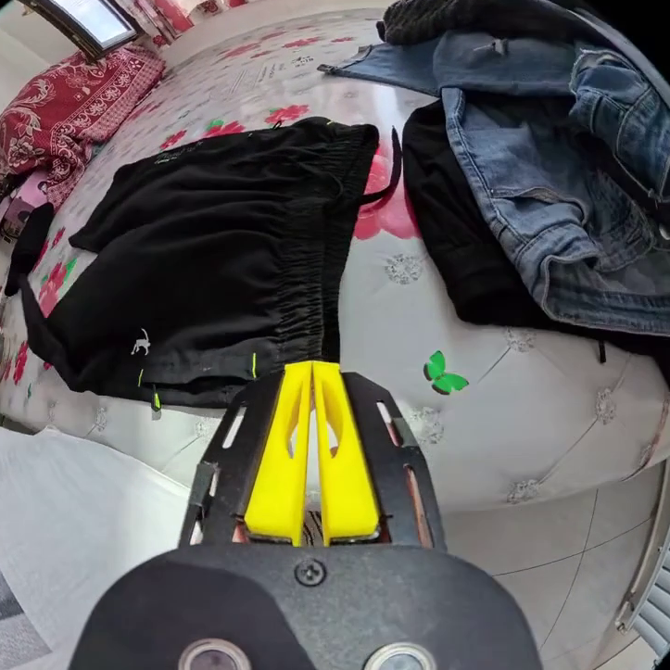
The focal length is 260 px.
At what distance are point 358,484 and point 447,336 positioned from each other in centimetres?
19.2

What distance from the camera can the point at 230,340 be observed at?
259mm

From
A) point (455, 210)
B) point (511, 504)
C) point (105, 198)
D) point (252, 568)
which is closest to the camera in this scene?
point (252, 568)

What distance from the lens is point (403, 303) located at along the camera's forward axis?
0.245m

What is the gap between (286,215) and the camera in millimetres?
297

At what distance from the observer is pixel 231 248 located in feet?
0.903

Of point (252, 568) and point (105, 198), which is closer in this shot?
point (252, 568)

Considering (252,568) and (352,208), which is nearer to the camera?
(252,568)

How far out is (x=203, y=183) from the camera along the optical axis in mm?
337

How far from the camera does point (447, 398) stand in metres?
0.209

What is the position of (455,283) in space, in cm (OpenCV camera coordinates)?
(10.8, -4.8, 22.2)

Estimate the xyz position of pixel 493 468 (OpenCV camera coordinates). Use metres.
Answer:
(0.142, 0.108, 0.186)

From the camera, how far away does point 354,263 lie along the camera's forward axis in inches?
10.58

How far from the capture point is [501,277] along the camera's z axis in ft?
0.704

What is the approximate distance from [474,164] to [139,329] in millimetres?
450

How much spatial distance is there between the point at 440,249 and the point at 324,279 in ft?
0.386

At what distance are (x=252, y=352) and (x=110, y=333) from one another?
221 millimetres

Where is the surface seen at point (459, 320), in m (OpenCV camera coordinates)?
(0.115, -0.016, 0.230)

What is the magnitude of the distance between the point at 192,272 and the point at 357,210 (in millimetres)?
205

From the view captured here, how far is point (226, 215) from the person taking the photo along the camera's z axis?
11.28 inches

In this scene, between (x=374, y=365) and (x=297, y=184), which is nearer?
(x=374, y=365)

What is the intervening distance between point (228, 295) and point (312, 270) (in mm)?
97

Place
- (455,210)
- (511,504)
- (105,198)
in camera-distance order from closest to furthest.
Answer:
(511,504) < (455,210) < (105,198)
